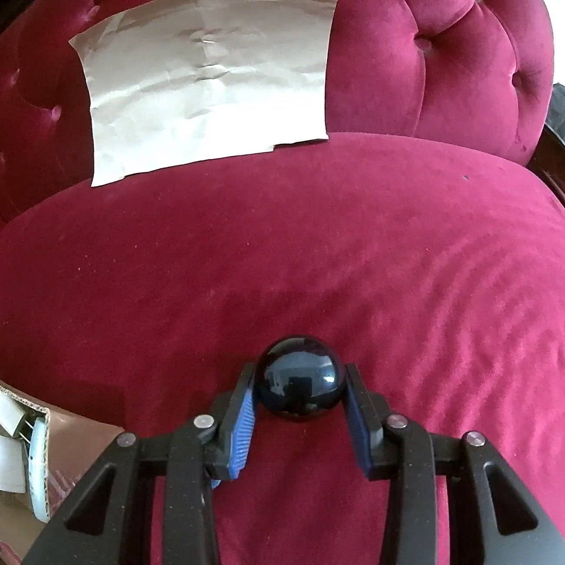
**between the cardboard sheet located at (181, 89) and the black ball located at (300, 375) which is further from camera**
the cardboard sheet

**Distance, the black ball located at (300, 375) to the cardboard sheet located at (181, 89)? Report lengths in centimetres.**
approximately 33.5 centimetres

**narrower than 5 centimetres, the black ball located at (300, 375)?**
yep

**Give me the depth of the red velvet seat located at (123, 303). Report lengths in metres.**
approximately 0.172 metres

